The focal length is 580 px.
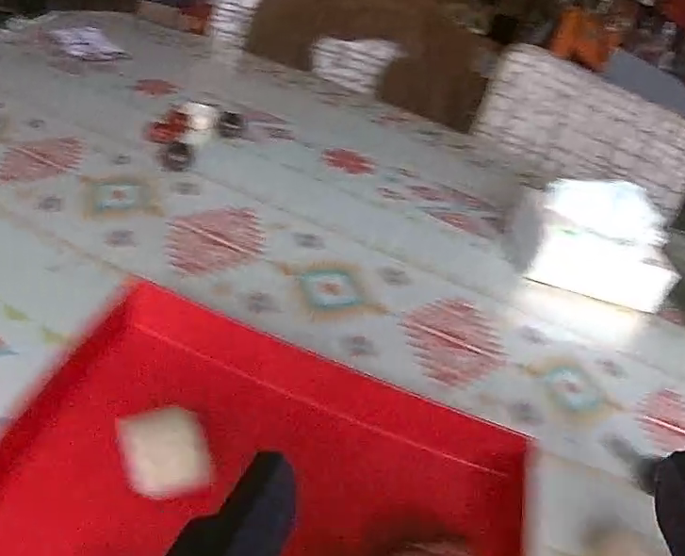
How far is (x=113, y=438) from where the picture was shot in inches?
10.10

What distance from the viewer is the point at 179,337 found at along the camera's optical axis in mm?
311

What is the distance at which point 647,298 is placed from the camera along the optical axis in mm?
483

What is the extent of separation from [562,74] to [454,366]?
2.373 feet

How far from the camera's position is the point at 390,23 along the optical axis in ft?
2.954

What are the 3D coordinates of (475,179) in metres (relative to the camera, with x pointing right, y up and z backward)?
(0.147, 0.112, -0.635)

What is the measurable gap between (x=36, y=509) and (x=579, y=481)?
0.971 feet

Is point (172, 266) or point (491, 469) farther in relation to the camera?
point (172, 266)

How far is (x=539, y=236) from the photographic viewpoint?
466 millimetres

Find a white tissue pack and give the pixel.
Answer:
[599,244]

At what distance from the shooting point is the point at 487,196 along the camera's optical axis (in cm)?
60.7

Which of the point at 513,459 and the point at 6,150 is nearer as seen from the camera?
the point at 513,459

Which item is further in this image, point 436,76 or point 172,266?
point 436,76

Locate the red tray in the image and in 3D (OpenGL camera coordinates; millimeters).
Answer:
(39, 517), at (-138, -98, -212)

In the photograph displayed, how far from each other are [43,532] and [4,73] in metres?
0.547

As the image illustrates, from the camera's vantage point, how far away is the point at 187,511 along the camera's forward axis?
238mm

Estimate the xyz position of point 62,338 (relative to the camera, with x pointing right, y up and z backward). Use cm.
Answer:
(-16.1, -3.1, -30.0)

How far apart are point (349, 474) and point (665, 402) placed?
27.5 cm

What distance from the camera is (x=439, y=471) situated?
0.956 ft

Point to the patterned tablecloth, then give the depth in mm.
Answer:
(39, 197), 395 mm
